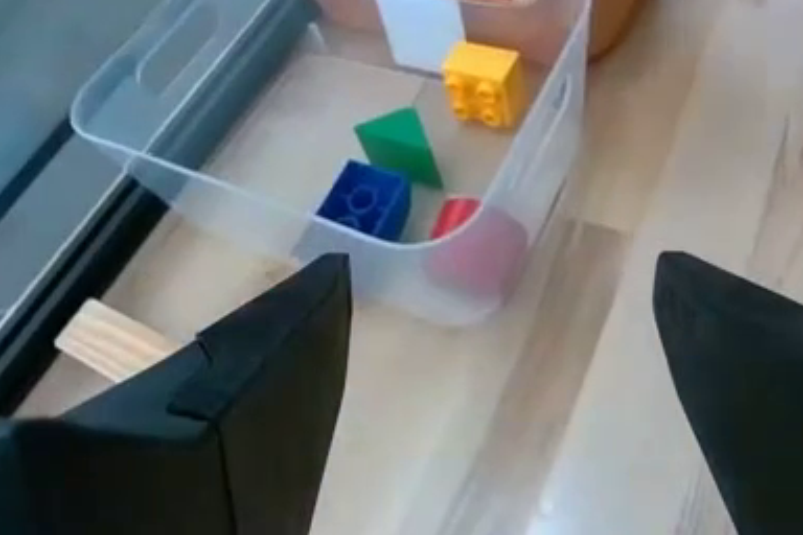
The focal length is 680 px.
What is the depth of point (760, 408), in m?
0.077
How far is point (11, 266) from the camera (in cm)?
156.5
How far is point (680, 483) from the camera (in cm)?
22.7
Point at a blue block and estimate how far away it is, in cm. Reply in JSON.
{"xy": [364, 203], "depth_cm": 29.8}
